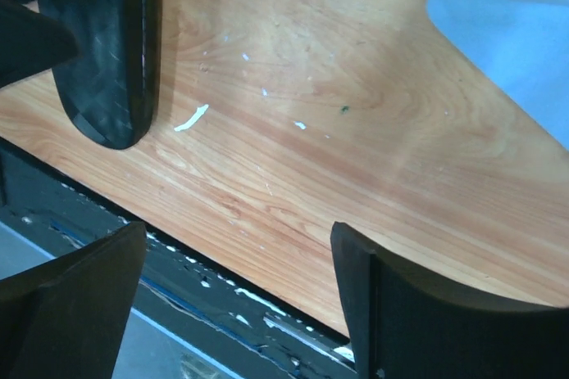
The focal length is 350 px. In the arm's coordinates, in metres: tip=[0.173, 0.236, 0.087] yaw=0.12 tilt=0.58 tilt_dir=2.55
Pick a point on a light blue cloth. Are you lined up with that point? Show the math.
Light blue cloth: pixel (525, 33)
Where the gripper would land: (295, 165)
Gap right in the picture ≈ 0.089 m
Gap up in the picture ≈ 0.076 m
Picture right, in the arm's axes = (cos(yaw), sin(yaw)) = (cos(0.12), sin(0.12)) = (0.993, 0.120)
Picture up, in the arm's axes = (-sin(yaw), cos(yaw)) = (-0.120, 0.993)
Move = gap right × picture right + gap up × picture up = 0.089 × (0.993, 0.120) + 0.076 × (-0.120, 0.993) = (0.079, 0.086) m
Target = tip + move = (0.173, 0.236) + (0.079, 0.086) = (0.252, 0.322) m
Distance to move = √(0.079² + 0.086²) = 0.117 m
Lined up (within 0.02 m)? 0.117 ≥ 0.02, so no
